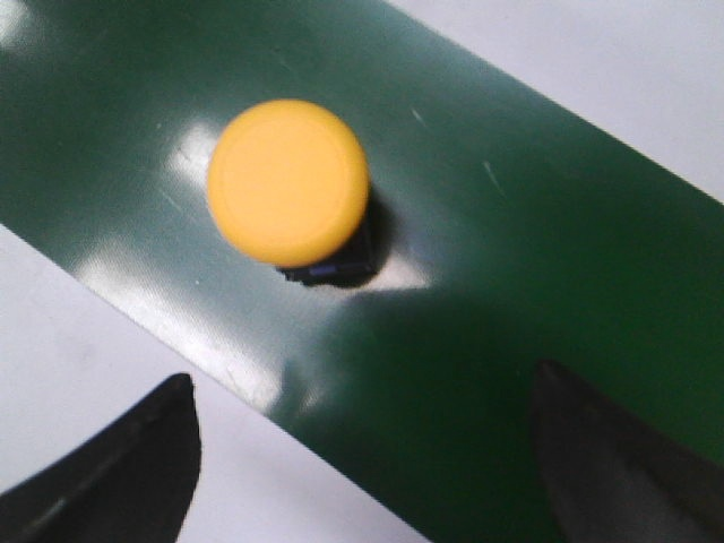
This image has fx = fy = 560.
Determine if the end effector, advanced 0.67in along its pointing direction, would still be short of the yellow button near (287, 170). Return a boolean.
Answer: True
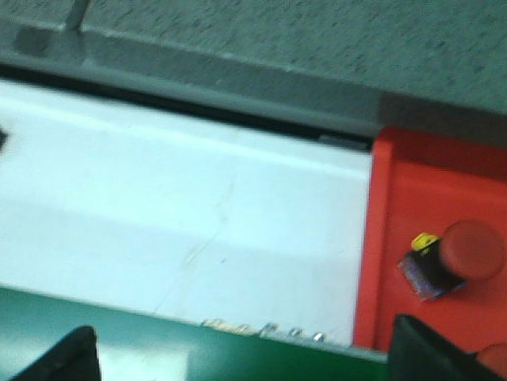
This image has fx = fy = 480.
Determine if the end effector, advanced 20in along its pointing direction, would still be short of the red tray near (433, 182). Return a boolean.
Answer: False
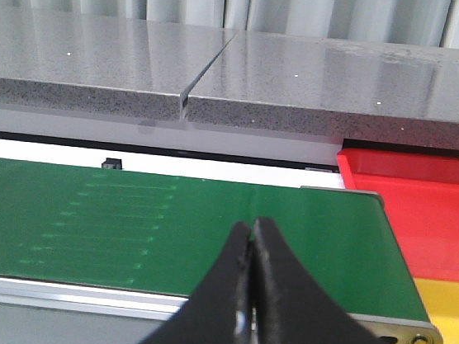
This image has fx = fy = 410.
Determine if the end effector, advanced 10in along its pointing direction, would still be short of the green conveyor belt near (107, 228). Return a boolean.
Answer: False
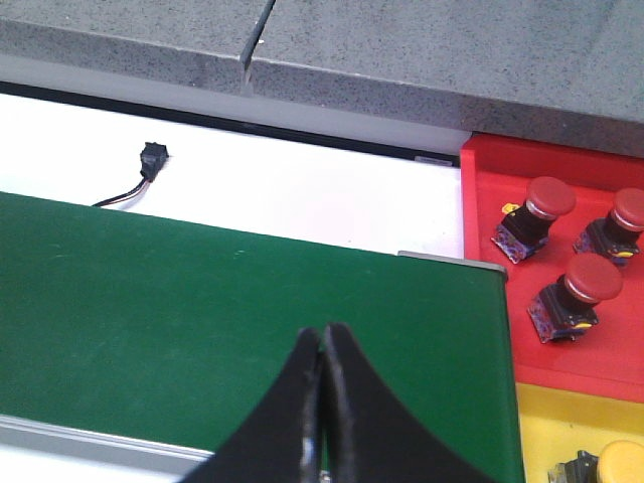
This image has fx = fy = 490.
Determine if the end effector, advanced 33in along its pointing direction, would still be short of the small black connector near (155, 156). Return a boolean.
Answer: False
